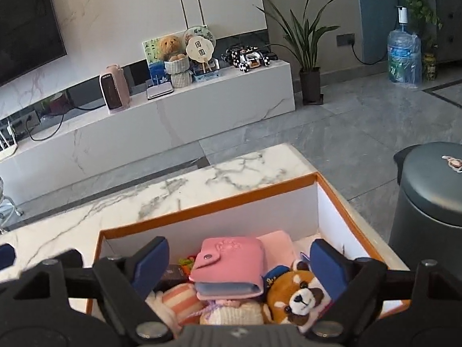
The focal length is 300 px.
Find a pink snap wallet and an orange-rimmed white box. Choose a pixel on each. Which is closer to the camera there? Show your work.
Pink snap wallet: pixel (227, 270), depth ~ 30.5 cm
Orange-rimmed white box: pixel (302, 206), depth ~ 39.7 cm
Depths: 30.5 < 39.7
Closer to the camera: pink snap wallet
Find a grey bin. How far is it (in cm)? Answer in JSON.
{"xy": [453, 192], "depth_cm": 44.5}
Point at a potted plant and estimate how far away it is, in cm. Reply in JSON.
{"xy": [304, 35], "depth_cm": 160.6}
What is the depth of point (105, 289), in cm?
7.1
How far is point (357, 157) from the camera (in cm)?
129.2
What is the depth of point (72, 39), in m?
1.392
